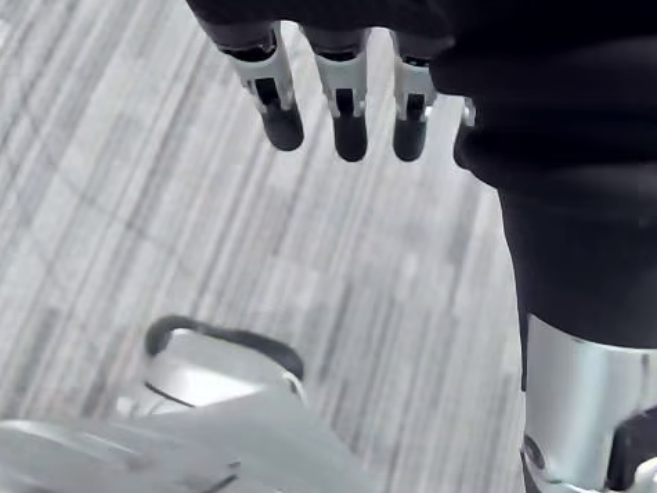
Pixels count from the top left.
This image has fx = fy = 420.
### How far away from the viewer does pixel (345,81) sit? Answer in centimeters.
15.4 centimeters.

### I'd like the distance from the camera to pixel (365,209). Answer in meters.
0.685 meters.

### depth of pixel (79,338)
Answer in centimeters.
57.7 centimeters.

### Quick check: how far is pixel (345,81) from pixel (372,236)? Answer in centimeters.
53.7 centimeters.

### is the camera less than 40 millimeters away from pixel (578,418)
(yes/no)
No.

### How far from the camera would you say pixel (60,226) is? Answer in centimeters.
58.6 centimeters.

